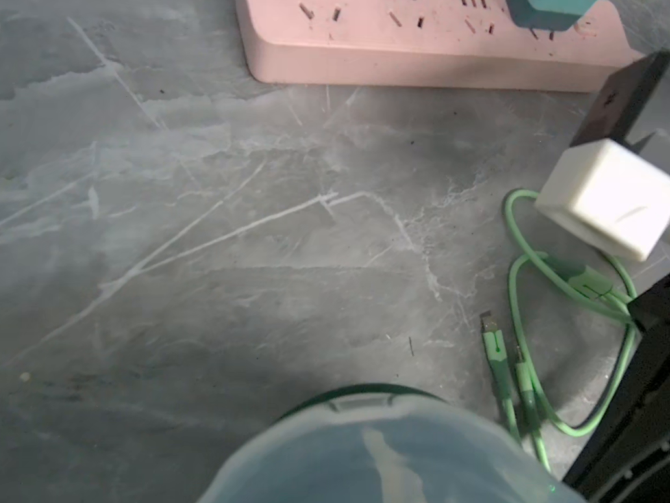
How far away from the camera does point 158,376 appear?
0.164m

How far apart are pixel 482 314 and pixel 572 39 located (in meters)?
0.161

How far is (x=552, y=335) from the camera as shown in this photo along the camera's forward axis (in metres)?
0.219

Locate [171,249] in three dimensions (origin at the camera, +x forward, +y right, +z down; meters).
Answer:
(0.180, -0.062, 0.001)

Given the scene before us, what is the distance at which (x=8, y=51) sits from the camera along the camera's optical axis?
7.33 inches

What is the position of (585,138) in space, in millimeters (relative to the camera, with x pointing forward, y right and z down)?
(126, 76, -32)

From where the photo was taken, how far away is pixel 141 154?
18.8 centimetres

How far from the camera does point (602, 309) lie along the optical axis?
0.233m

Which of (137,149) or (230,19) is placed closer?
(137,149)

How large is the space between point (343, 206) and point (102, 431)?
124mm

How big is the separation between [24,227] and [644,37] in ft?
1.319

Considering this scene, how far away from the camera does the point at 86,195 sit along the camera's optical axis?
0.177m

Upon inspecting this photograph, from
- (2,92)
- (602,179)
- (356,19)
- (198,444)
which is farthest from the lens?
(356,19)

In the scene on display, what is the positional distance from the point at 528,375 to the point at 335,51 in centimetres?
16.9

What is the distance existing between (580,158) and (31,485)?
0.637 feet

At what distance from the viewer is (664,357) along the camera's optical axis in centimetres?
13.1

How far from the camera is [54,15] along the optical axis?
19.6 centimetres

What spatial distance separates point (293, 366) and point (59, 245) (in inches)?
3.61

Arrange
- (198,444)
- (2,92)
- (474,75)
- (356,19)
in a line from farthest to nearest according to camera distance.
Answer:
(474,75), (356,19), (2,92), (198,444)

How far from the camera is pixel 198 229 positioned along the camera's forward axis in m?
0.185

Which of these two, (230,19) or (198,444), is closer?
(198,444)

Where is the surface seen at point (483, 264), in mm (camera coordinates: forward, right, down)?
(219, 78, 7)

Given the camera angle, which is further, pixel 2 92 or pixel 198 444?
pixel 2 92
